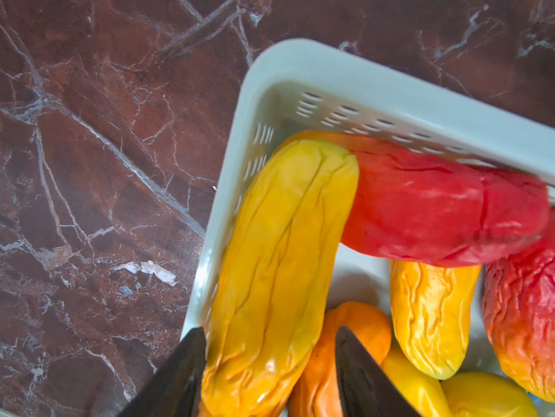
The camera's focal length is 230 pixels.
**To aim at the yellow mango seen at (264, 325), must I shift up or down in what my camera sees? Tell me briefly.**
Should be up.

